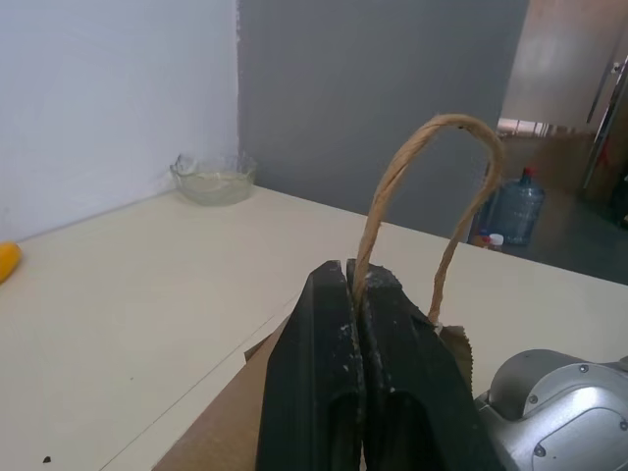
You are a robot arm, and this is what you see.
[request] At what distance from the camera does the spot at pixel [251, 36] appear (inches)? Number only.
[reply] 34.1
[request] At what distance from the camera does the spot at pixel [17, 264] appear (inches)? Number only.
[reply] 20.4
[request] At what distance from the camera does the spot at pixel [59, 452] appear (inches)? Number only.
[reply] 11.1
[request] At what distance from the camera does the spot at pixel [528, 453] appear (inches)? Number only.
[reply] 6.9
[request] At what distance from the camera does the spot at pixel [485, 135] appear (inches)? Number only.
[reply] 3.5
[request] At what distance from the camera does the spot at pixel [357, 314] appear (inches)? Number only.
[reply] 2.9
